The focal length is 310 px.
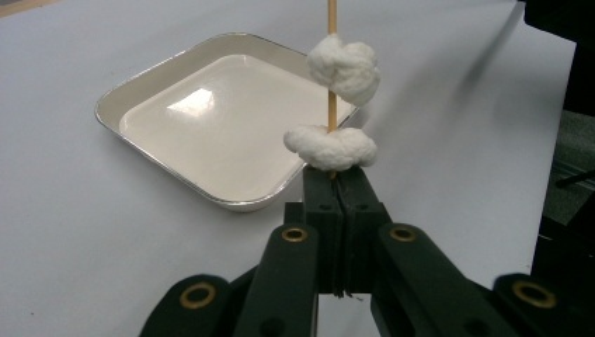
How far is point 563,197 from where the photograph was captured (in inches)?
33.66

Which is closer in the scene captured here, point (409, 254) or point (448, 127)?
point (409, 254)

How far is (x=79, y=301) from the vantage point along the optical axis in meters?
0.139

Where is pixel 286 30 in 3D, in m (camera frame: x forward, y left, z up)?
(0.327, 0.012, 0.149)

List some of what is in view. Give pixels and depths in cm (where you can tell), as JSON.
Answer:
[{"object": "tray", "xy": [204, 120], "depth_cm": 22.1}, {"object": "thin wooden skewer", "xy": [331, 111]}]

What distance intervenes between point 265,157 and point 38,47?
258 mm

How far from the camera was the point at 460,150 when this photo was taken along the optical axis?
0.704ft

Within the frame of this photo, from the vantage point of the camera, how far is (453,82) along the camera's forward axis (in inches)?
10.71

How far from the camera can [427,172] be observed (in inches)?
7.91

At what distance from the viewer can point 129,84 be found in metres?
0.221

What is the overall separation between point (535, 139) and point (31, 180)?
34.3 centimetres

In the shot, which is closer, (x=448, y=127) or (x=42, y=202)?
(x=42, y=202)

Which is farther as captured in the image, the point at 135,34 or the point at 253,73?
the point at 135,34

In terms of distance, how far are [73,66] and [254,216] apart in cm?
22.6

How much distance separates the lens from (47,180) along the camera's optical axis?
0.184 metres

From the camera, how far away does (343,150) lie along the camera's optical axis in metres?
0.097

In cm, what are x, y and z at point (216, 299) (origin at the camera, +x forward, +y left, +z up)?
(5.7, 1.5, -2.5)

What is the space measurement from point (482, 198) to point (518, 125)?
91mm
